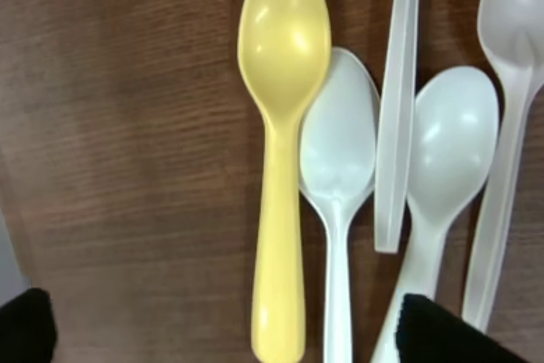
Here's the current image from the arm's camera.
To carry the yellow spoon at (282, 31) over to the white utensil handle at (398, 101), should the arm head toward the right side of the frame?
yes
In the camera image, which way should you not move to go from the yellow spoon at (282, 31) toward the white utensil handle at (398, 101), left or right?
left
